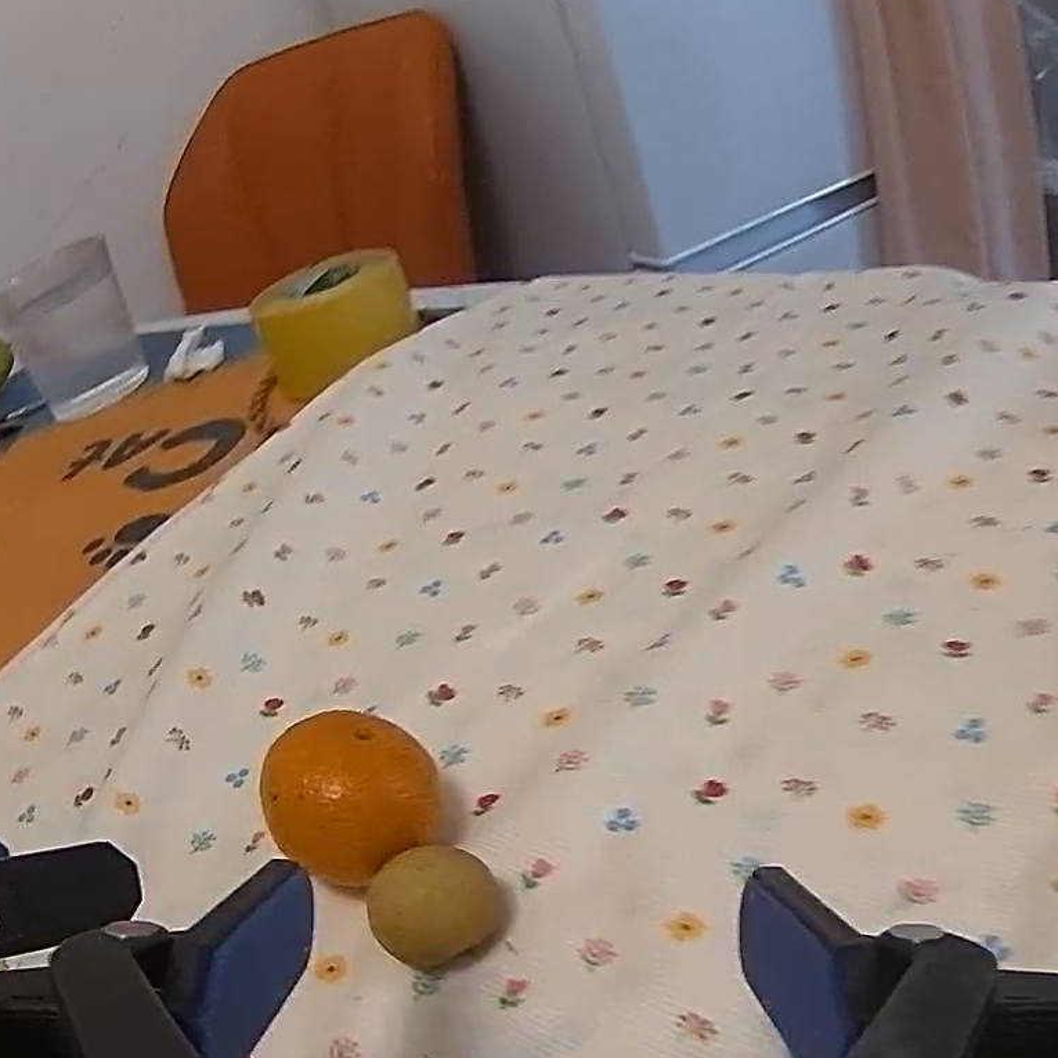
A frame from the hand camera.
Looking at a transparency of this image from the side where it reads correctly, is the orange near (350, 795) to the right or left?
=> left
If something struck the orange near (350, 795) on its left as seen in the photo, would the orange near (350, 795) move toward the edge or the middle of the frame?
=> the middle
